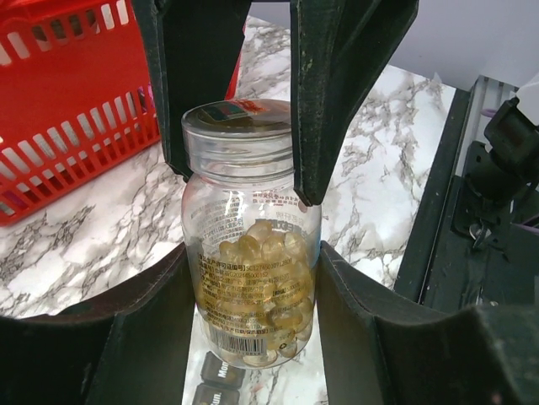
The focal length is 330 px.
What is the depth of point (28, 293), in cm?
35.2
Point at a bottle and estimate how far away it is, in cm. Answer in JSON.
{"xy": [251, 234], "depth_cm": 9.9}
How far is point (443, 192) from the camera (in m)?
0.49
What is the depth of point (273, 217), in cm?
9.9
